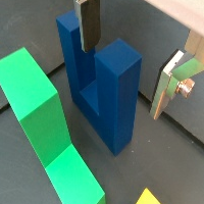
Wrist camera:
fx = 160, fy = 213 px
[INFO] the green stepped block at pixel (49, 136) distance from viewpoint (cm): 13
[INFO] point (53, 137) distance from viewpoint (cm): 14
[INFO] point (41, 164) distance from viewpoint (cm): 20
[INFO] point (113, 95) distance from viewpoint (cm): 14
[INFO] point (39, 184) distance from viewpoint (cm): 19
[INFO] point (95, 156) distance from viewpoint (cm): 20
